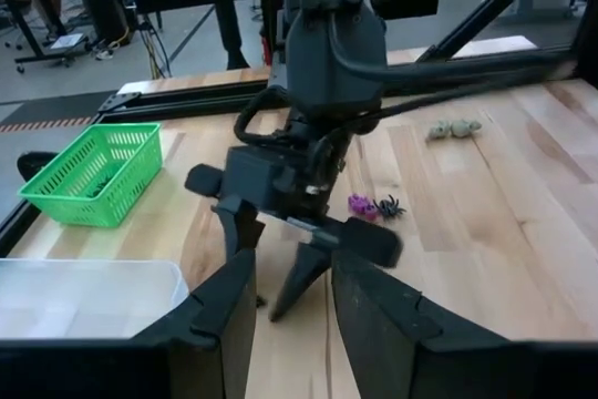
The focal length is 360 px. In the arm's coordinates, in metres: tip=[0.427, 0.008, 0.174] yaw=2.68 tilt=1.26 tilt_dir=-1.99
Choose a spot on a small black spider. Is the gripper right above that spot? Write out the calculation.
Small black spider: pixel (390, 211)
Where the gripper would land: below the picture
Offset right in the picture ≈ 0.094 m
Offset up in the picture ≈ 0.203 m
Picture right, in the arm's axes = (cos(yaw), sin(yaw)) = (cos(2.68), sin(2.68)) = (-0.895, 0.445)
Picture up, in the arm's axes = (-sin(yaw), cos(yaw)) = (-0.445, -0.895)
Move = offset right × picture right + offset up × picture up = 0.094 × (-0.895, 0.445) + 0.203 × (-0.445, -0.895) = (-0.174, -0.140) m
Goal = tip + move = (0.427, 0.008) + (-0.174, -0.140) = (0.253, -0.132) m
Distance to move = √((-0.174)² + (-0.140)²) = 0.223 m
Lined up (within 0.02 m)? 0.223 ≥ 0.02, so no
